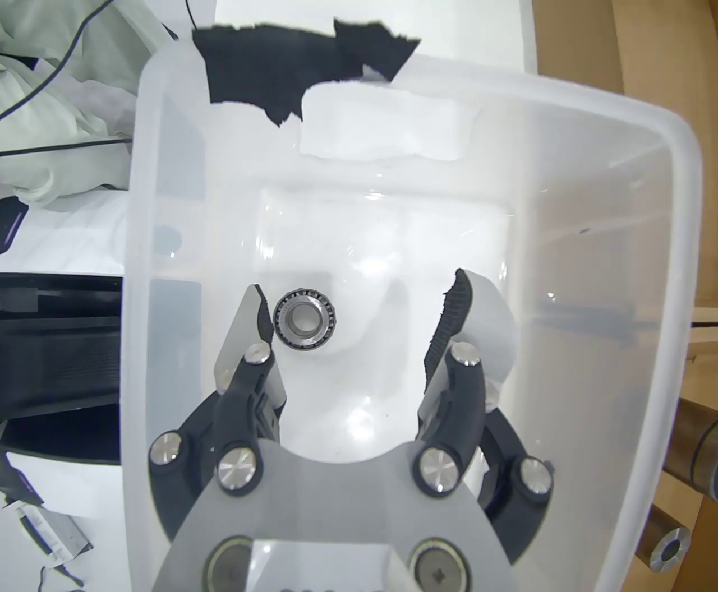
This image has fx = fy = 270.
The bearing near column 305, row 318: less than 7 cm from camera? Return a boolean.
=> false
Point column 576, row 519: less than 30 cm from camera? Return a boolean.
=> true
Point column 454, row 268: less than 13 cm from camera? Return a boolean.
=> false
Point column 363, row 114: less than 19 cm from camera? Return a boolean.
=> true
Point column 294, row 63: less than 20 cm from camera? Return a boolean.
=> true
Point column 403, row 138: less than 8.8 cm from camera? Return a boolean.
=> false
